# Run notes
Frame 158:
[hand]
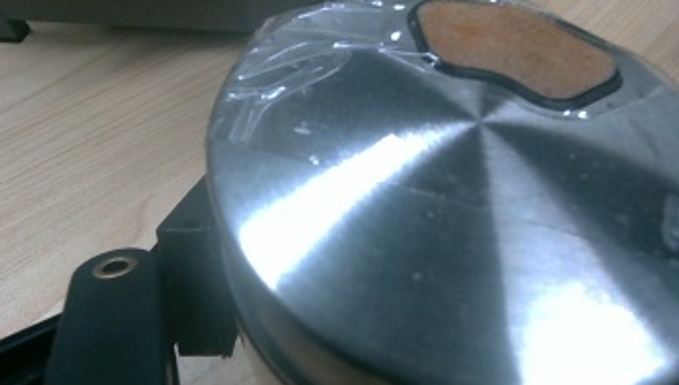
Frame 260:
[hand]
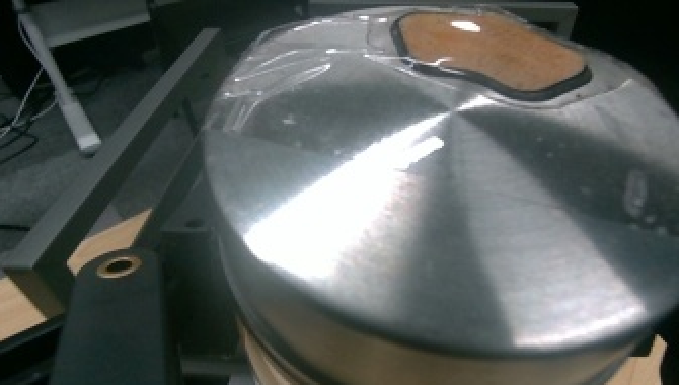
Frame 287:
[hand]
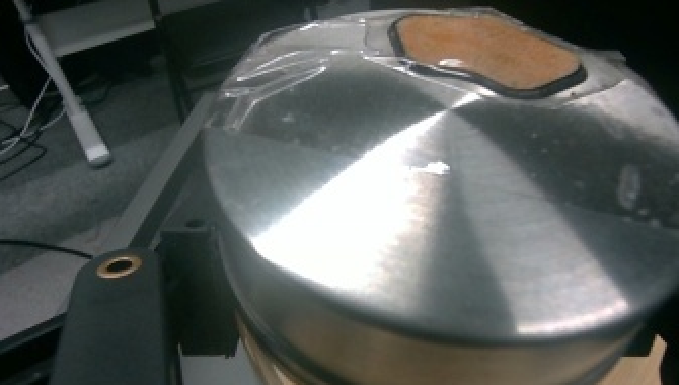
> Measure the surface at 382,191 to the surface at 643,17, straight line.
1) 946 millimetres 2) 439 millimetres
1
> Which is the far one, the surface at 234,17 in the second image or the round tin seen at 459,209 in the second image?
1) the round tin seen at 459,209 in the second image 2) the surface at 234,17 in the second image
2
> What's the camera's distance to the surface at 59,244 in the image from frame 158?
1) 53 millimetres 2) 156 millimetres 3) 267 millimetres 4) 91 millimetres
2
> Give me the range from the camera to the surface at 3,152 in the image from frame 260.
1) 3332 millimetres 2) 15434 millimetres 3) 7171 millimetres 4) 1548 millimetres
4
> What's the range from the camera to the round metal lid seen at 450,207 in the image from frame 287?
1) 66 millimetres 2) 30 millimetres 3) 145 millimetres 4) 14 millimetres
1
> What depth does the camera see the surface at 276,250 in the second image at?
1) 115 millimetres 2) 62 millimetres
2
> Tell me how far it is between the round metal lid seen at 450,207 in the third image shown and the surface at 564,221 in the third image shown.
17 millimetres
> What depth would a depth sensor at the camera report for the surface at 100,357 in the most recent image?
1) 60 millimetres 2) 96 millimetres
1
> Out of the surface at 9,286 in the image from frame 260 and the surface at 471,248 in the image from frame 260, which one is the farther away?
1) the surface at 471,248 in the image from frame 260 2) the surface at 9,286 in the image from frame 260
2
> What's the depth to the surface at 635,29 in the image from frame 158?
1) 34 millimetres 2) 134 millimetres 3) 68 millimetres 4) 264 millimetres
4
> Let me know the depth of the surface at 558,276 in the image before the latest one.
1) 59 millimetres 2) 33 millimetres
1
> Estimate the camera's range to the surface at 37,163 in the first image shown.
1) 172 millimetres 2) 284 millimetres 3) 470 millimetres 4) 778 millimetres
1
